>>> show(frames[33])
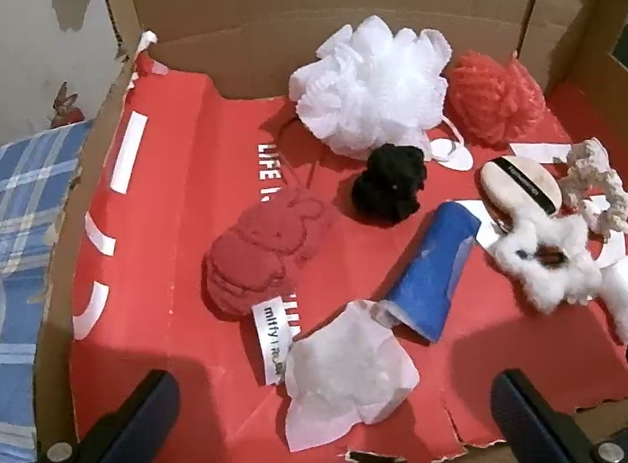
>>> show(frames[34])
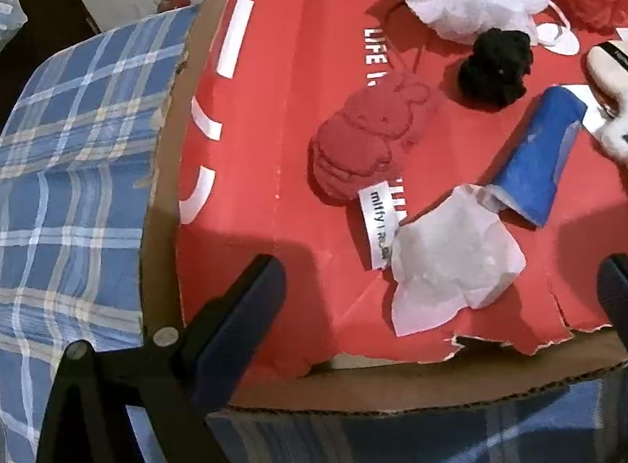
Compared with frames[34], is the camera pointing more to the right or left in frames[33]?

Right

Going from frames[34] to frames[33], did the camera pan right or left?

Right

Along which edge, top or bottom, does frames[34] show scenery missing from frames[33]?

Bottom

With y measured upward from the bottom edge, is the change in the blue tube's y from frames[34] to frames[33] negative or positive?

Negative

